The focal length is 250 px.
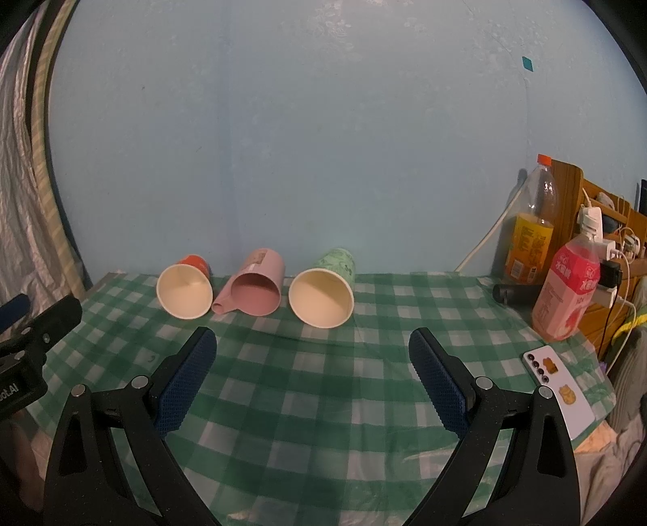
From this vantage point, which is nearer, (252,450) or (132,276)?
(252,450)

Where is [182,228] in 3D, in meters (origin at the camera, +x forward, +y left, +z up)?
(0.418, 0.246, 0.065)

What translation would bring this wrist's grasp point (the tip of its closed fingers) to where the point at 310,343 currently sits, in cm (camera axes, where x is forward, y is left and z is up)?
(17.6, 0.6, -6.5)

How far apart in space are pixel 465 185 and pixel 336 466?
44.1cm

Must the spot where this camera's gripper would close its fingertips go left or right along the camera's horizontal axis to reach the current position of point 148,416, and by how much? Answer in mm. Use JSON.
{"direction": "left", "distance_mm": 48}

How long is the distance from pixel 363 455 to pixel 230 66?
526mm

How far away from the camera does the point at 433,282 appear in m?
0.421

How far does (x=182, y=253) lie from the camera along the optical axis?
1.446ft

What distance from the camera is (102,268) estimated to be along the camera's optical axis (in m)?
0.472

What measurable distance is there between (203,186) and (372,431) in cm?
42.4

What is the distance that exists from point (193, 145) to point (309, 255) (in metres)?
0.282

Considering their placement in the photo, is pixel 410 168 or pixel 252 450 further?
pixel 410 168

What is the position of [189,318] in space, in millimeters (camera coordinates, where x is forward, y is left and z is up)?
(336, 187, -83)

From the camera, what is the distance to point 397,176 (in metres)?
0.367

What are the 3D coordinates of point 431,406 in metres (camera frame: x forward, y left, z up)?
(0.208, -0.121, -0.148)

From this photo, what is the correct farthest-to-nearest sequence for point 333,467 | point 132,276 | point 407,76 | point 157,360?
point 132,276
point 407,76
point 157,360
point 333,467

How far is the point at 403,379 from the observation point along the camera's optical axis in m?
0.246

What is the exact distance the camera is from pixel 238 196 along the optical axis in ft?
1.285

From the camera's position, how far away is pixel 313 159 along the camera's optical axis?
0.362 meters

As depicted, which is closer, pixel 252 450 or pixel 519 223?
pixel 252 450

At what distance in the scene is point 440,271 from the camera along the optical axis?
1.442 feet

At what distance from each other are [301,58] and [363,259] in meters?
0.355

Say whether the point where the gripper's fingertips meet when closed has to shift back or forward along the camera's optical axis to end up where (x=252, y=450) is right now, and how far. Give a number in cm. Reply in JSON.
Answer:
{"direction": "forward", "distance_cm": 4.5}

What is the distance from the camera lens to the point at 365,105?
318mm

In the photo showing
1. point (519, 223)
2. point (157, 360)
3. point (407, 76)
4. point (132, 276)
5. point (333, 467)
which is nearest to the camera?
point (333, 467)

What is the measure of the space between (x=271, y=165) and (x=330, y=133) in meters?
0.103

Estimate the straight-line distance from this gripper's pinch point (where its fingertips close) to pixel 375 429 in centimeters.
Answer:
14.7
